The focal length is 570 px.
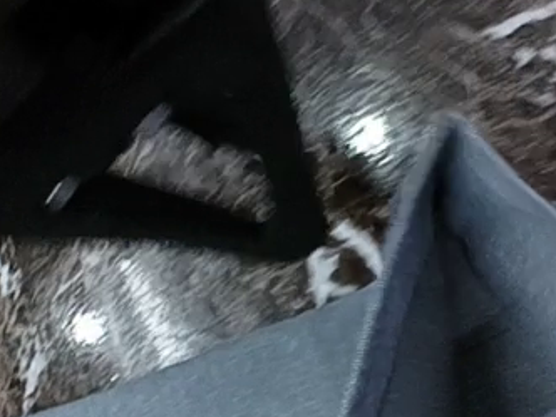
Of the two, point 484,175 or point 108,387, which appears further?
point 108,387

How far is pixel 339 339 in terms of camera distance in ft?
0.574

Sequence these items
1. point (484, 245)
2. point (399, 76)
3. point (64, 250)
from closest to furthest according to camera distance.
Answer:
point (484, 245) < point (399, 76) < point (64, 250)

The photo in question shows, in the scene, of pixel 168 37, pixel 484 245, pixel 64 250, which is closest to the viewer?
pixel 168 37

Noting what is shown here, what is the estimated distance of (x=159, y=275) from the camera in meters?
0.203

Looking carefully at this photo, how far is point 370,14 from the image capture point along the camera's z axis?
206mm

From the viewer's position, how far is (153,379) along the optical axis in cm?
19.1

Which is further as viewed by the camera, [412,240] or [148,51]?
[412,240]

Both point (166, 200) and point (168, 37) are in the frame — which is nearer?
point (168, 37)

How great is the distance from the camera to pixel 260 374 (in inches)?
7.10

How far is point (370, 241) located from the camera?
18.3 cm

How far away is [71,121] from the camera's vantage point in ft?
0.254

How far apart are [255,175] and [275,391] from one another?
0.075m

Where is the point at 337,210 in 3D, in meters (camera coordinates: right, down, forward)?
(0.020, 0.001, 0.190)

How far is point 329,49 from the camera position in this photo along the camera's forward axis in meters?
0.208

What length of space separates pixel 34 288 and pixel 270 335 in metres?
0.105

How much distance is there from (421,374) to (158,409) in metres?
0.091

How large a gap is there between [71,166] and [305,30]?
149mm

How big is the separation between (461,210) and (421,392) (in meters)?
0.058

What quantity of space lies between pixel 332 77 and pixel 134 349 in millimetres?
121

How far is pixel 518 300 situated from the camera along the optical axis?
0.160 metres

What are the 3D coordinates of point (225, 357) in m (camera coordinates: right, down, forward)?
(-0.018, 0.049, 0.185)

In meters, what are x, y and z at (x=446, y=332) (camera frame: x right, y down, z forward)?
(0.051, 0.037, 0.164)
